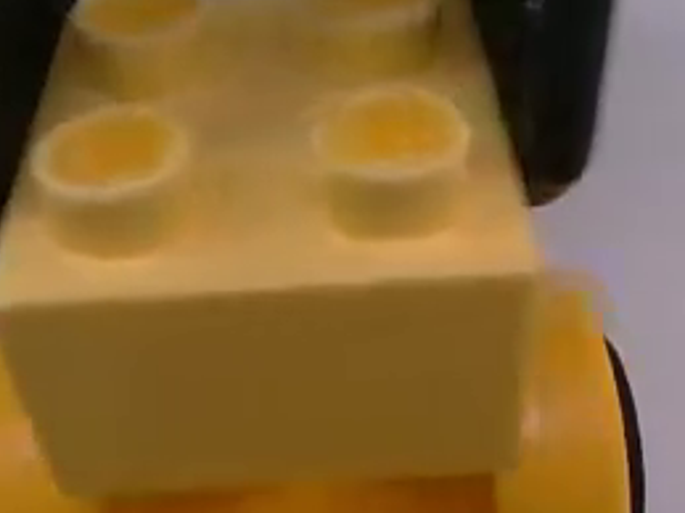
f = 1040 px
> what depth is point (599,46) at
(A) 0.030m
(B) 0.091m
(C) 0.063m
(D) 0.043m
C
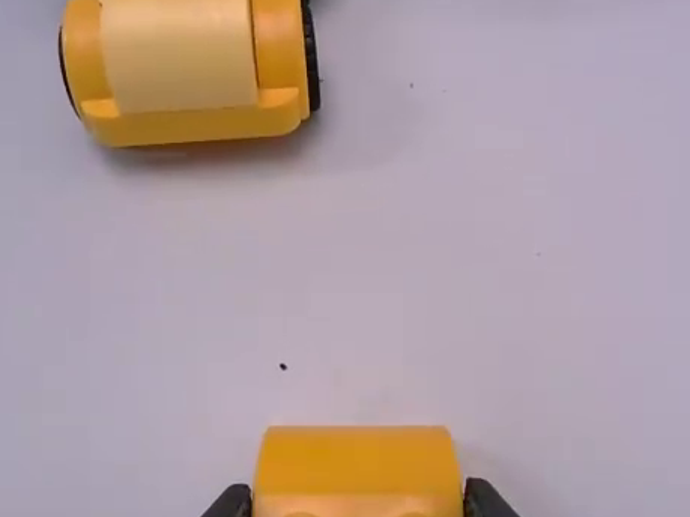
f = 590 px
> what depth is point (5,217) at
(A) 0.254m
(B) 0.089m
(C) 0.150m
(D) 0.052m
C
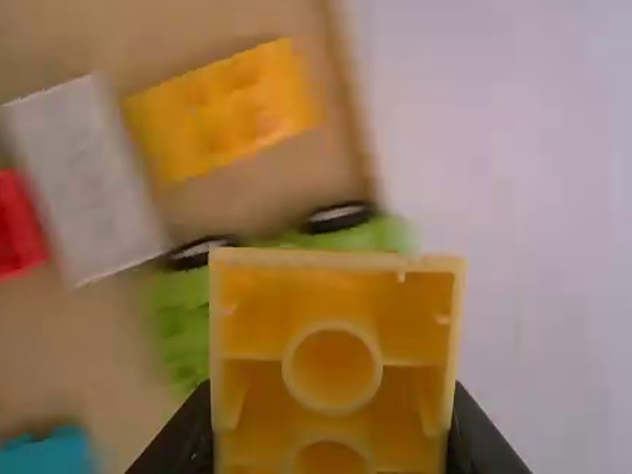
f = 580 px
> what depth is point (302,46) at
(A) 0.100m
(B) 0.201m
B
